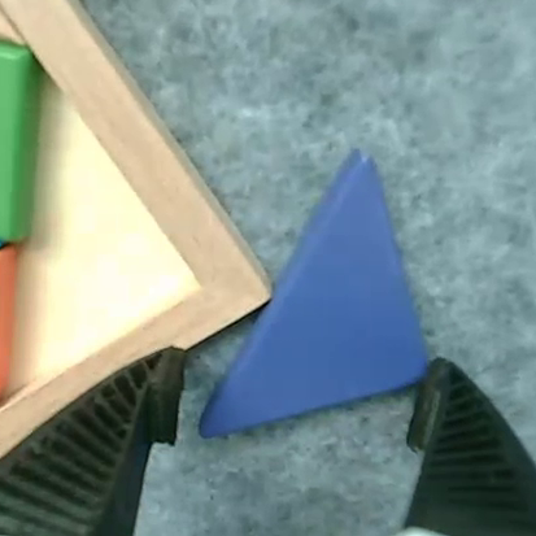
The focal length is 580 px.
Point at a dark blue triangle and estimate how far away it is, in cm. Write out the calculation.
Position in the image: (335, 339)
Edges: (275, 290), (422, 373)
Span in the image = sqrt((422 - 275)^2 + (373 - 290)^2) = 169 px
Actual span: about 3.0 cm
Distance = focal length * actual span / span in the image = 580 * 3.0 / 169 = 10.3 cm
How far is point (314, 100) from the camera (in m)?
0.09
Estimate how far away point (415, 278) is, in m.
0.10
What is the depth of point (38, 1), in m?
0.09
